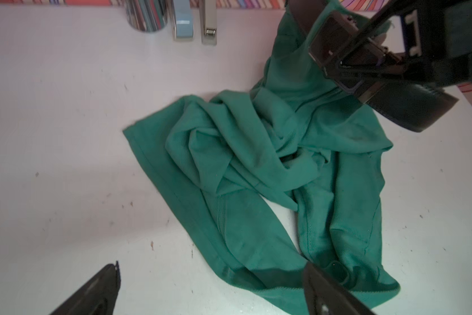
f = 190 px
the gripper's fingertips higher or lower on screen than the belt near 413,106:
Lower.
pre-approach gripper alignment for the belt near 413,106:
Right 7.0 in, up 2.3 in.
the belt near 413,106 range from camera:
6.5 in.
